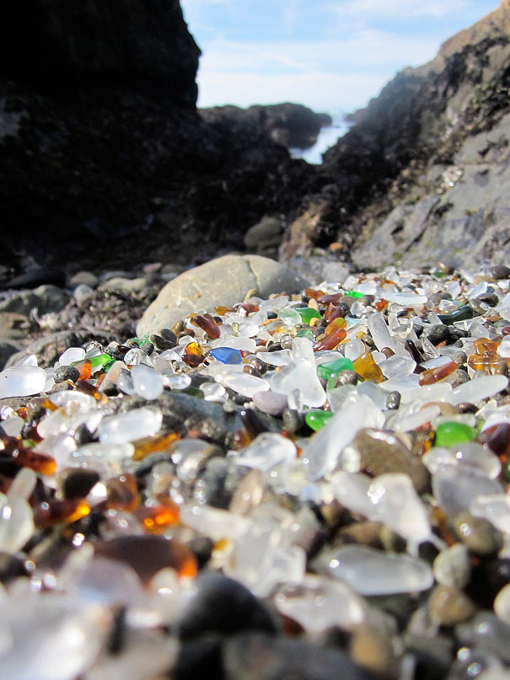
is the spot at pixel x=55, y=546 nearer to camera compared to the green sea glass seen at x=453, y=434 Yes
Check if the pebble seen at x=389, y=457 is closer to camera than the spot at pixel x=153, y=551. No
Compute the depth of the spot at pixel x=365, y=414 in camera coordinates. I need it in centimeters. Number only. 19.1
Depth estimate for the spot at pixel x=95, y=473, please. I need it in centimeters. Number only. 17.2
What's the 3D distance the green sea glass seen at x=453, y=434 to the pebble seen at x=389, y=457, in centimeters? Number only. 2.3
